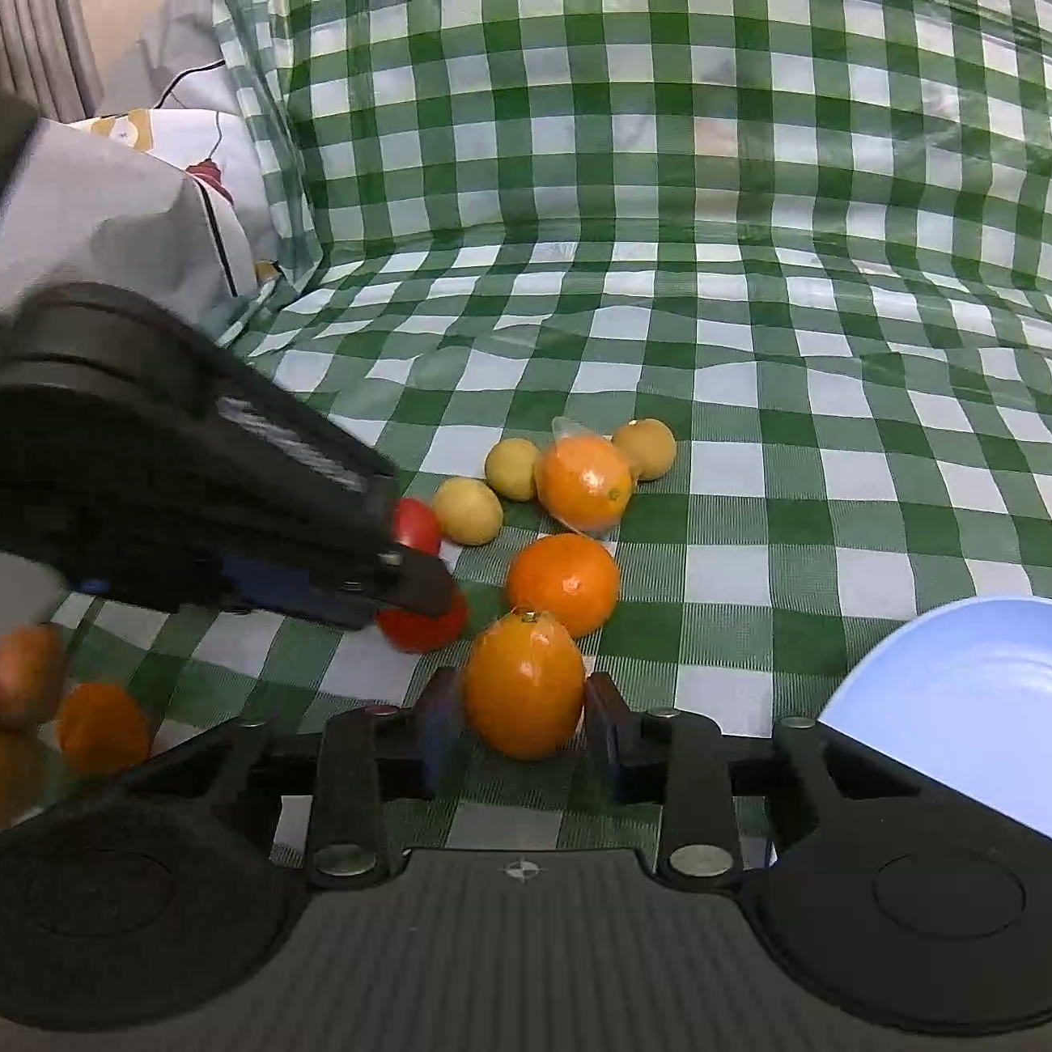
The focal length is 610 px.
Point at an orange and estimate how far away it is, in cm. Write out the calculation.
Location: (522, 685)
Opposite edges: (519, 758), (528, 610)
Size in pixels = √((528 − 519)² + (758 − 610)²) = 148 px
Real size ≈ 3.6 cm
Distance = focal length × real size / size in pixels = 610 × 3.6 / 148 = 14.8 cm
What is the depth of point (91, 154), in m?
0.273
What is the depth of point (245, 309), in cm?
40.6
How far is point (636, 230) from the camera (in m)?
0.417
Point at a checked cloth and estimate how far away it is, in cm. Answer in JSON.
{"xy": [873, 250], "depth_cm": 37.5}
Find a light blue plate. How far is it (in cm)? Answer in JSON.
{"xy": [1021, 702], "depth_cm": 15.7}
